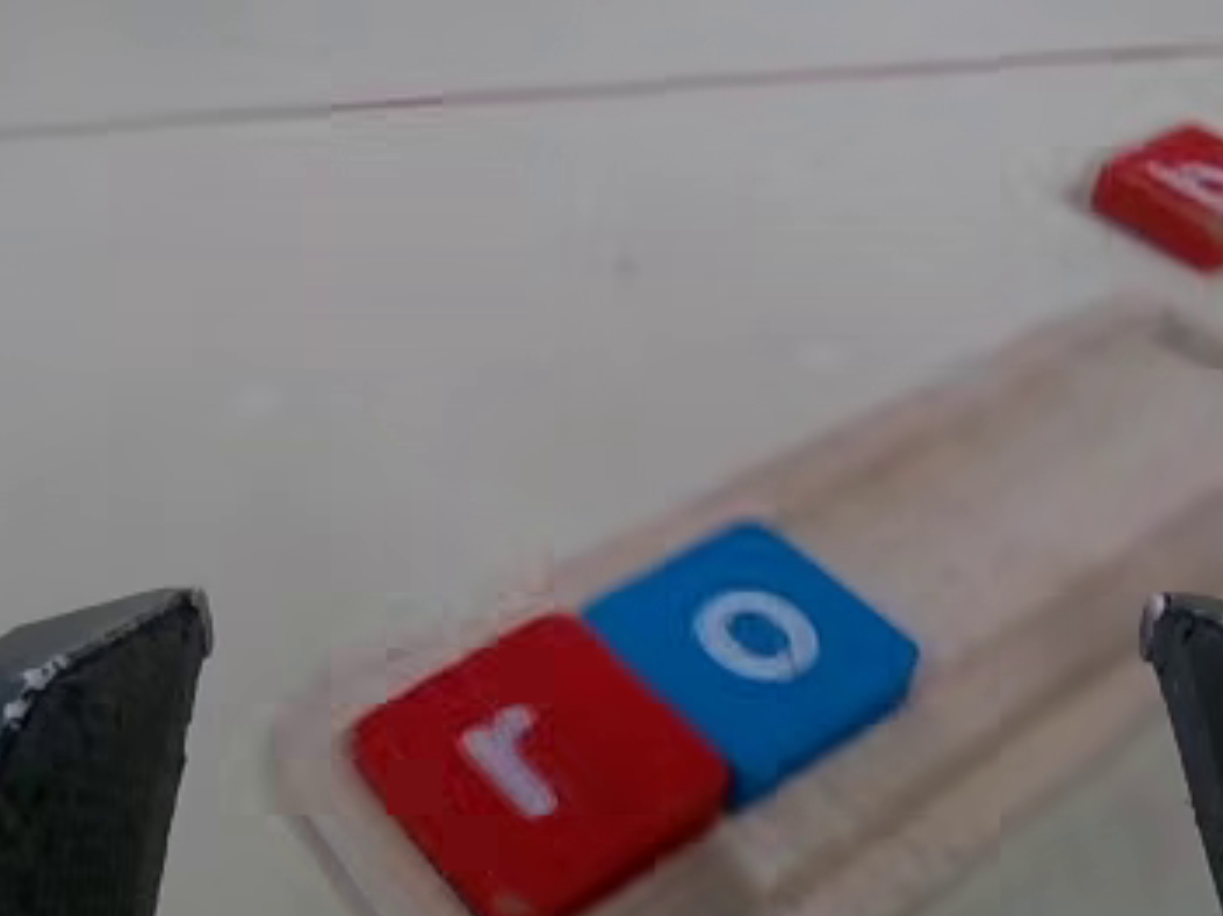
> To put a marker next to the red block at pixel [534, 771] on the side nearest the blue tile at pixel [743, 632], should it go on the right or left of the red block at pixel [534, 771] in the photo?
right
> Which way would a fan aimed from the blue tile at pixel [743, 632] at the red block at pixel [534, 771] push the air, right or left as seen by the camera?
left
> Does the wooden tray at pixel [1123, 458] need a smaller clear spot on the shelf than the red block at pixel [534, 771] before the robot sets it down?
no
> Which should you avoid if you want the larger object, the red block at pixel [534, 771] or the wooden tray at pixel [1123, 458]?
the red block
